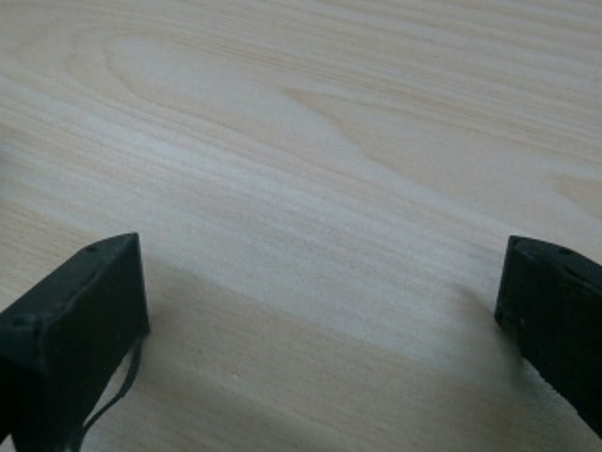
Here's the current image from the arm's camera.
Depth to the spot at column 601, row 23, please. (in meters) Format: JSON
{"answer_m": 0.16}
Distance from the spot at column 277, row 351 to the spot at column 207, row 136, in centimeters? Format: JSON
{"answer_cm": 7}
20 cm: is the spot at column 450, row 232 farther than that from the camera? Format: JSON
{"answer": false}
